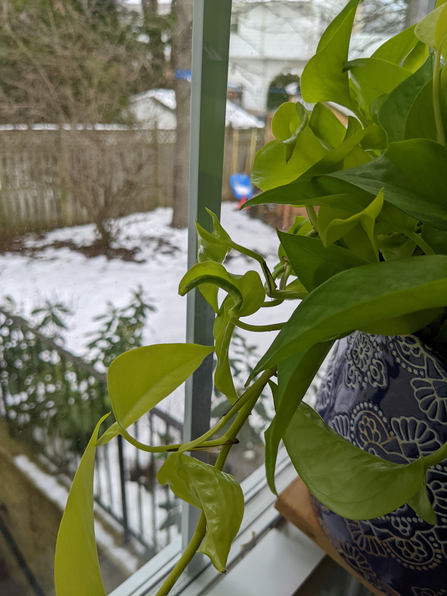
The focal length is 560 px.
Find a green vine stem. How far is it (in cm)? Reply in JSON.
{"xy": [257, 326], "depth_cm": 43.2}
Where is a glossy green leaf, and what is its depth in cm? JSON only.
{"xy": [291, 397], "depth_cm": 33.4}
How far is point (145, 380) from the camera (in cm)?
38.8
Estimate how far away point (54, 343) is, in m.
0.572
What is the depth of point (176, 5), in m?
0.566
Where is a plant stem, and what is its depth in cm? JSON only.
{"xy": [165, 447], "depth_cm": 40.1}
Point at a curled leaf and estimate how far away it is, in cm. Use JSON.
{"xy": [207, 499], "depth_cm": 36.5}
